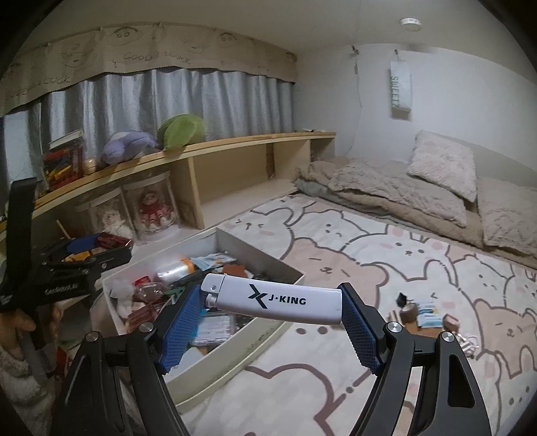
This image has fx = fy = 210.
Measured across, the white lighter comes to 2.0cm.
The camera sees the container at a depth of 44.0cm.
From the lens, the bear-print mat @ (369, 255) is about 58.6cm away.
